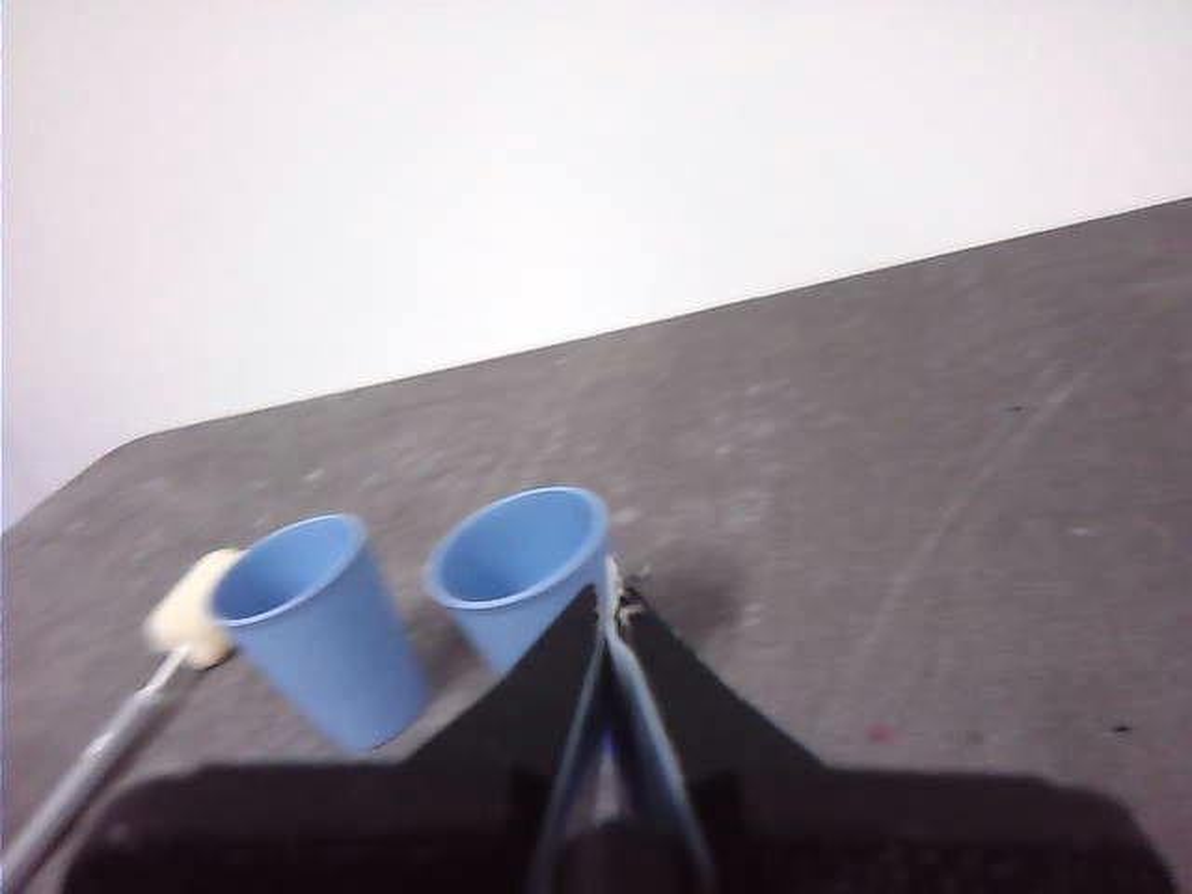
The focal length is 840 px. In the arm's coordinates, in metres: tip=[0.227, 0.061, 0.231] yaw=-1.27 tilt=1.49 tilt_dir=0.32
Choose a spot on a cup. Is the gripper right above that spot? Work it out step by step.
Cup: at (304, 604)
Spot straight below the gripper: below the image
Error right in the image: about -0.177 m
Error up in the image: about 0.209 m
Image right, in the arm's axes = (cos(yaw), sin(yaw)) = (cos(-1.27), sin(-1.27)) = (0.296, -0.955)
Image up, in the arm's axes = (-sin(yaw), cos(yaw)) = (0.955, 0.296)
Move = error right * image right + error up * image up = -0.177 * (0.296, -0.955) + 0.209 * (0.955, 0.296) = (0.147, 0.231) m
New position = tip + move = (0.227, 0.061) + (0.147, 0.231) = (0.374, 0.292) m
Distance to move = sqrt(0.147^2 + 0.231^2) = 0.274 m
Lined up (within 0.02 m)? 0.274 >= 0.02, so no
